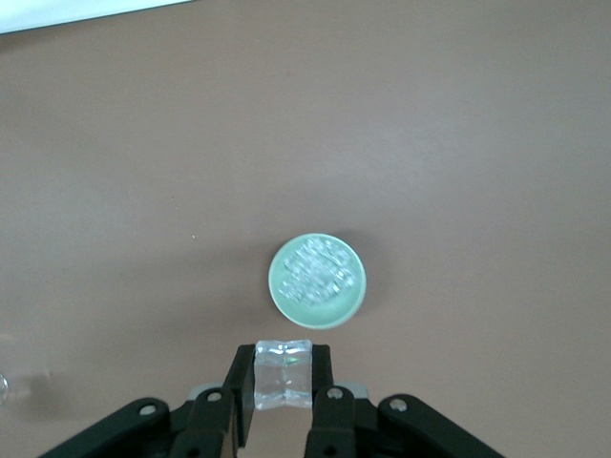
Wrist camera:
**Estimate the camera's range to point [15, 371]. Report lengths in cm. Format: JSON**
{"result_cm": 61.5}

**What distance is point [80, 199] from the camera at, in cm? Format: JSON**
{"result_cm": 58.2}

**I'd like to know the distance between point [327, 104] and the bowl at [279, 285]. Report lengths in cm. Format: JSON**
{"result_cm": 27.5}

